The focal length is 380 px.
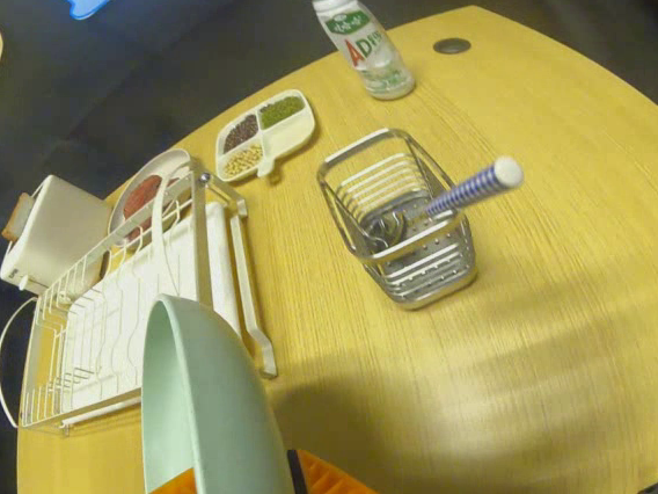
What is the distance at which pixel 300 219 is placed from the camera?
0.395 metres

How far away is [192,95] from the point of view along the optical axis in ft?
2.224

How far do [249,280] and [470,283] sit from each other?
0.207m

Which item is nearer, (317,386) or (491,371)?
(491,371)

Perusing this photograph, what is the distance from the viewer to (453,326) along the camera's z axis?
0.262 metres

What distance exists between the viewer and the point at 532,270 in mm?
256

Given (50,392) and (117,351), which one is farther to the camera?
(50,392)

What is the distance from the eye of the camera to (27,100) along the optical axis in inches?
21.40

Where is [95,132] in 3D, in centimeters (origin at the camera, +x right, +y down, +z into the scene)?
(-47.6, -30.5, 67.1)

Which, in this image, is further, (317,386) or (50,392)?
(50,392)

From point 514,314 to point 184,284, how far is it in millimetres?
334

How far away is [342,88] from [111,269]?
0.481 m

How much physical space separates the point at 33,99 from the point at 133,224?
491mm

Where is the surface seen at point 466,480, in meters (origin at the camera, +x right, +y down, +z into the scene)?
(0.099, 0.166, 0.192)

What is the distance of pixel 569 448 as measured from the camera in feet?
0.575

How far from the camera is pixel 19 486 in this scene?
400 millimetres

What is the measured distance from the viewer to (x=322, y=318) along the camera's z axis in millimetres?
317
